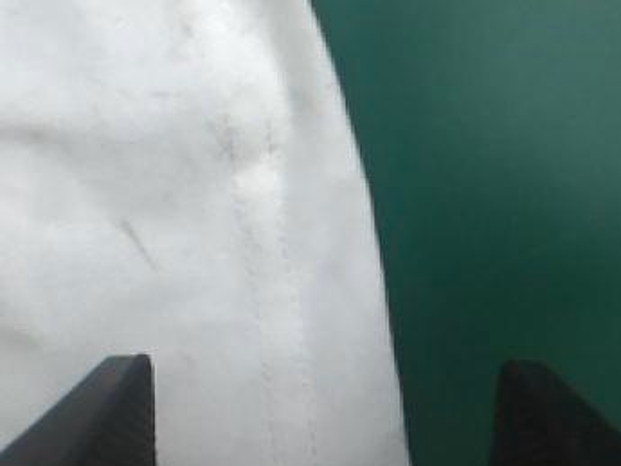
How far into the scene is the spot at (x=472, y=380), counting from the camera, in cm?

~15.3cm

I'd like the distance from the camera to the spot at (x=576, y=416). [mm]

~102mm

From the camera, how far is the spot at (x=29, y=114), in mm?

~130mm

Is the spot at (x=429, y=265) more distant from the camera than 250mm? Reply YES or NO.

NO

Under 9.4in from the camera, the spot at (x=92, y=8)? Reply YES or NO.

YES

